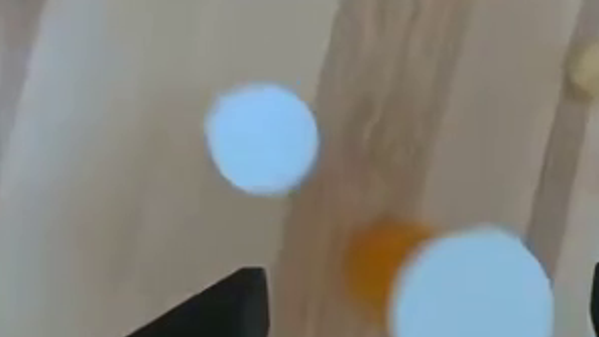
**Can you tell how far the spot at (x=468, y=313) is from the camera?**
~16.6 centimeters

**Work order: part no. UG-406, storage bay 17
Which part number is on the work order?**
The part number on the work order is UG-406.

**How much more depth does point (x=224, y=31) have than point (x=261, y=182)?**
~6.2 centimeters

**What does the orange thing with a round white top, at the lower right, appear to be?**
A capped bottle, probably for pills

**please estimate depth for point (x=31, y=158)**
~21.0 centimeters

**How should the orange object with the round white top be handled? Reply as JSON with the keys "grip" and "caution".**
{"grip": "close gently around the sides", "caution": "keep it upright and avoid squeezing hard"}

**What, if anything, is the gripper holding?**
Nothing

